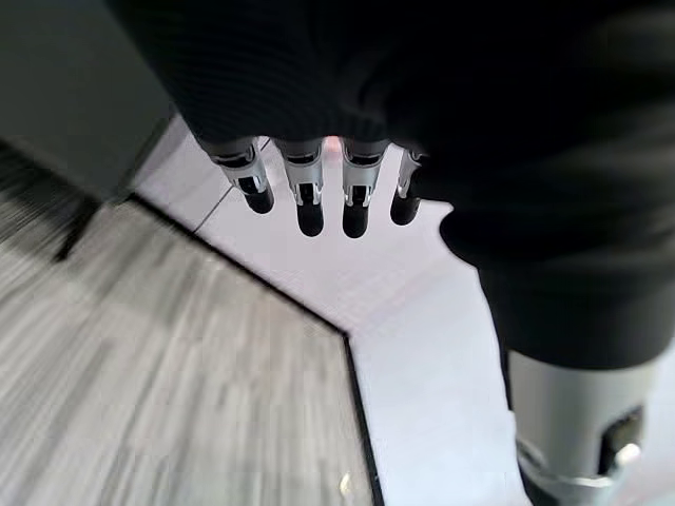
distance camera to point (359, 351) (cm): 136.0
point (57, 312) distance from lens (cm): 66.5
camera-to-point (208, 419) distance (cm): 77.6
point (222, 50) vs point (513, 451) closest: point (222, 50)
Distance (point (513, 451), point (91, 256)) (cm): 112.9
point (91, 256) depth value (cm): 79.5
